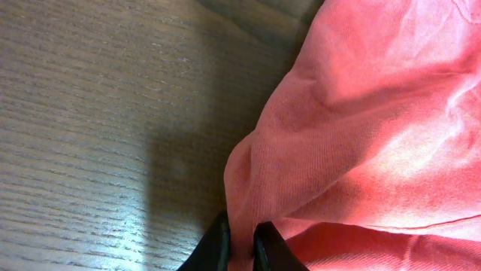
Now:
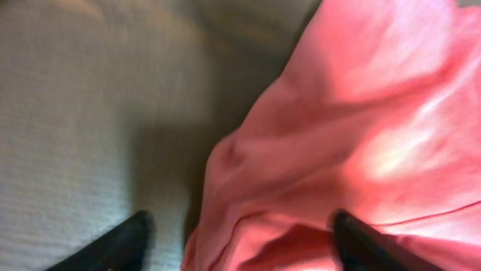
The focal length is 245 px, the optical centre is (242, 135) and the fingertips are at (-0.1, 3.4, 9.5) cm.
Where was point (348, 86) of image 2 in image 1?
[364, 77]
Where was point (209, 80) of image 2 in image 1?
[215, 69]
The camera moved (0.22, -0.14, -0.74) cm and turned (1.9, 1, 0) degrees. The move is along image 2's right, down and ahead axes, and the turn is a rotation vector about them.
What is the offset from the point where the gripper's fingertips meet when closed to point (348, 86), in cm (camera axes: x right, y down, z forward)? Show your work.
Match in image 1: (364, 77)
Lens distortion: small
Corrected for the turn = (364, 77) rotated by (-1.9, -1, 0) degrees = (358, 86)
Disparity in x = 358 - 348 = 10 px
Pixels from centre = 358 - 242 = 116 px
Depth = (focal length * move right - pixels from centre * move ahead) / disparity = (245 * 0.22 - 116 * (-0.74)) / 10 = (53.9 - (-85.84)) / 10 = 139.74 / 10 = 14.0 cm
Right of the camera = (x - centre x) * depth / focal length = (348 - 242) * 14.0 / 245 = 6.1 cm
Down from the camera = (y - centre y) * depth / focal length = (86 - 135) * 14.0 / 245 = -2.8 cm
From the fingertips = (right, down, depth) - fingertips = (6.1, -2.8, 14.0) - (-0.1, 3.4, 9.5) = (6.2, -6.2, 4.5) cm
Is that point where the fingertips would close? no
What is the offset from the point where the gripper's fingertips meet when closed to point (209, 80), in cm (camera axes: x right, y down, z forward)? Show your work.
Match in image 1: (215, 69)
Lens distortion: small
Corrected for the turn = (215, 69) rotated by (-1.9, -1, 0) degrees = (211, 78)
Disparity in x = 211 - 209 = 2 px, too small to triangulate
Depth by eye ≈ 13.7 cm
Right of the camera = (x - centre x) * depth / focal length = (209 - 242) * 13.7 / 245 = -1.8 cm
Down from the camera = (y - centre y) * depth / focal length = (80 - 135) * 13.7 / 245 = -3.1 cm
From the fingertips = (right, down, depth) - fingertips = (-1.8, -3.1, 13.7) - (-0.1, 3.4, 9.5) = (-1.7, -6.5, 4.2) cm
Is that point where the fingertips would close? no
